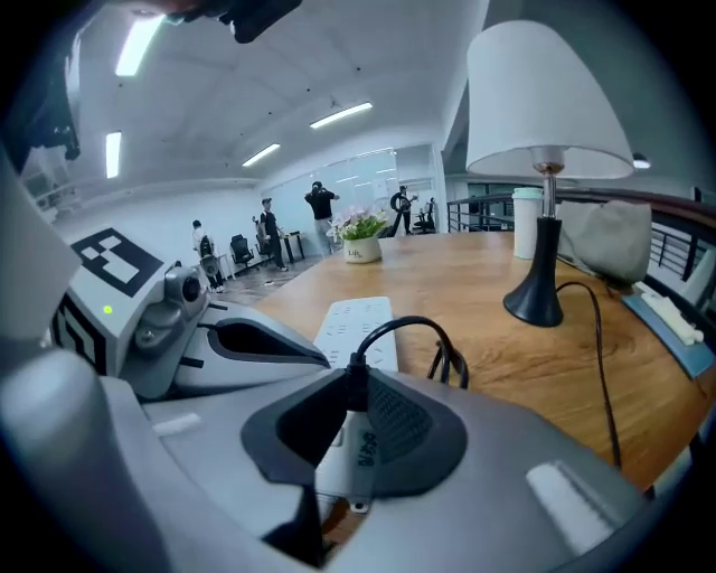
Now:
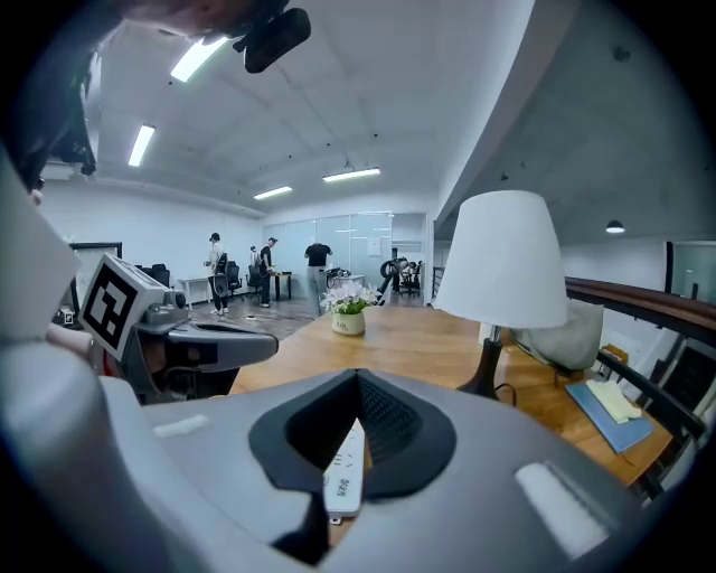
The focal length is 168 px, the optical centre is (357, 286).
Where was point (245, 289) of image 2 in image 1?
[258, 259]
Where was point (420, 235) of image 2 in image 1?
[428, 170]
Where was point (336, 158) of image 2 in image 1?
[320, 101]
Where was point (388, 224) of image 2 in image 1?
[392, 163]
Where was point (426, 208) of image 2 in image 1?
[431, 138]
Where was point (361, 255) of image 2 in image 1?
[368, 201]
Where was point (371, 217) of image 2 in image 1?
[372, 157]
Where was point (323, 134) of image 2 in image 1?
[301, 80]
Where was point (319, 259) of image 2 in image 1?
[323, 205]
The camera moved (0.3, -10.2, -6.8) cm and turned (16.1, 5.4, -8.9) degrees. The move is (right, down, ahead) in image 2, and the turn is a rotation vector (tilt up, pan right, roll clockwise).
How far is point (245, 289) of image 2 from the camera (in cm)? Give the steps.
Same point in image 1: (258, 259)
Lens distortion: too large to triangulate
Estimated depth ≈ 460.0 cm
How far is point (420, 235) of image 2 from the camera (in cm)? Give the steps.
Same point in image 1: (428, 170)
Lens distortion: too large to triangulate
Estimated depth ≈ 417.2 cm
